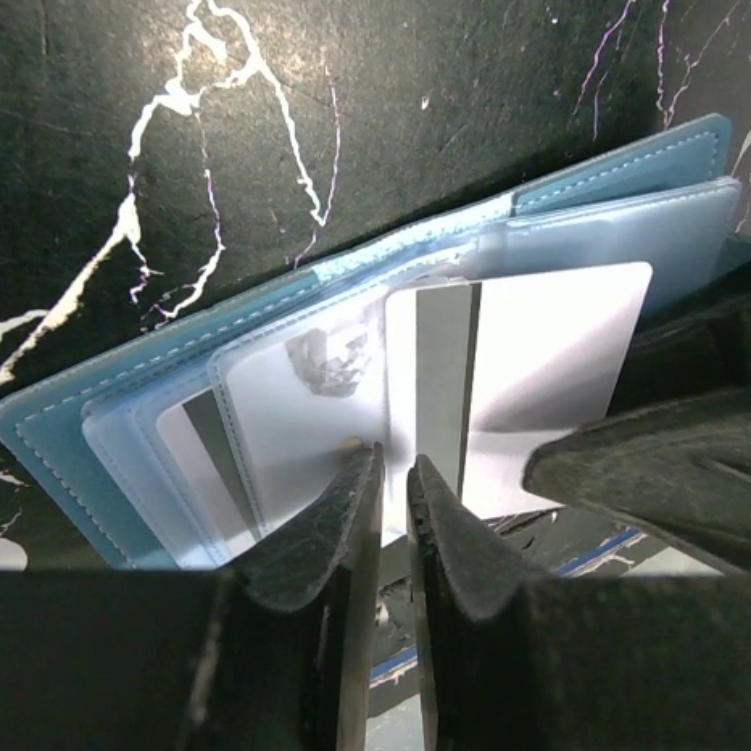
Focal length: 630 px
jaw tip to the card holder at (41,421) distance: 7.5 cm
